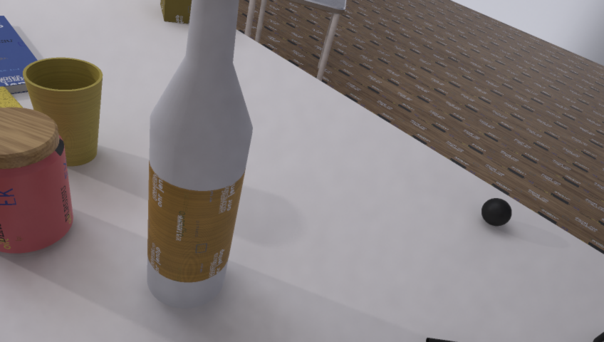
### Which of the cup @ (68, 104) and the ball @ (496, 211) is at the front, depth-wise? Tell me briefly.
Should be the cup.

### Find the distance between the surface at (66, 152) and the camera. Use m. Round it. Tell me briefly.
Around 0.51 m.

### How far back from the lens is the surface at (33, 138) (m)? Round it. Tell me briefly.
The surface at (33, 138) sits about 0.37 m away.

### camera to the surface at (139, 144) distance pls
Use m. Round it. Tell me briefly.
It's roughly 0.58 m from the lens.

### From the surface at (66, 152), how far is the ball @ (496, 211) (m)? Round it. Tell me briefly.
About 0.56 m.

